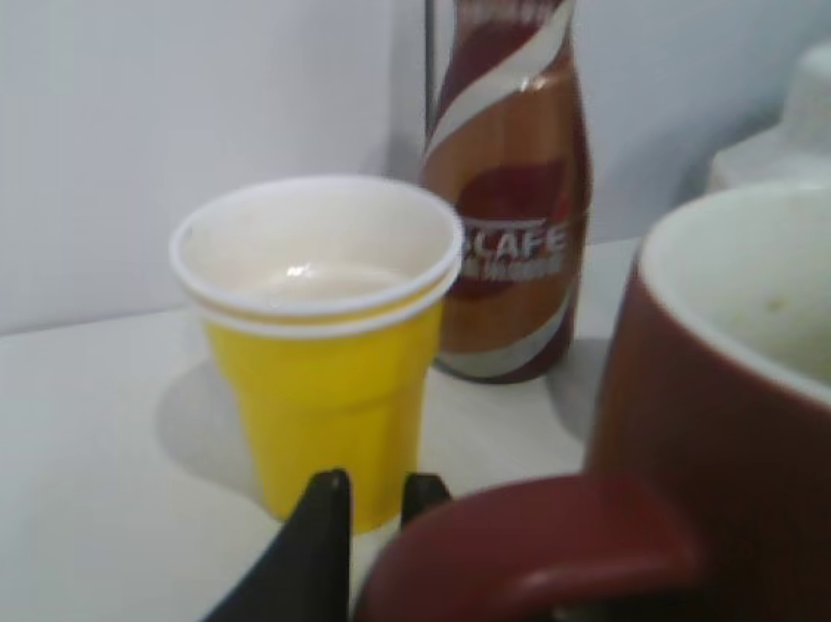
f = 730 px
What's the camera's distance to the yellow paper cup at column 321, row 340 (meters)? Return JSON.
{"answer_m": 0.156}

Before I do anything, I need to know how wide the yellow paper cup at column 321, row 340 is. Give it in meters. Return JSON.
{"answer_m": 0.057}

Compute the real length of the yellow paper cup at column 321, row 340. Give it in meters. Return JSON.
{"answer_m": 0.093}

